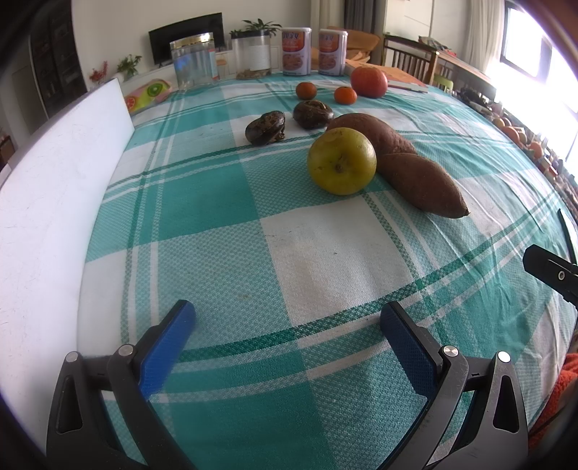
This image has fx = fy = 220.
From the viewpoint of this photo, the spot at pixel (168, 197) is 16.5 cm away.
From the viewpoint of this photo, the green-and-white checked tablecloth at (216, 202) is 15.9 cm away.
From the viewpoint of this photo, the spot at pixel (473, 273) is 11.8 cm away.
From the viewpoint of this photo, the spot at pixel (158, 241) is 13.8 cm away.
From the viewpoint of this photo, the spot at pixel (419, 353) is 6.6 cm away.
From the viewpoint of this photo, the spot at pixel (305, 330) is 10.5 cm away.
